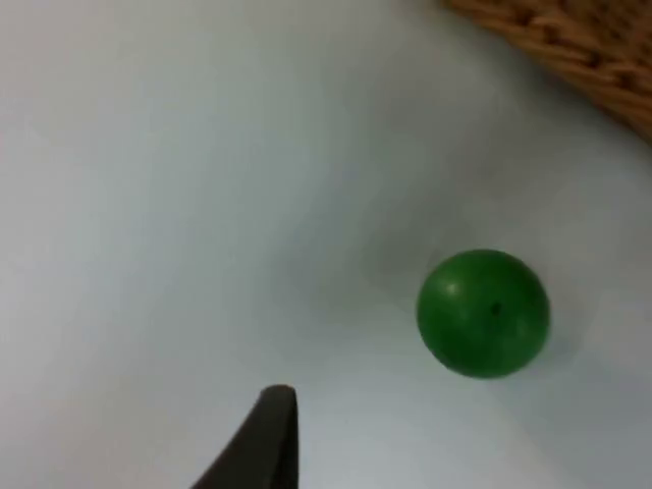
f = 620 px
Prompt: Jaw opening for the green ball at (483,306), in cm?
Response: 4.2

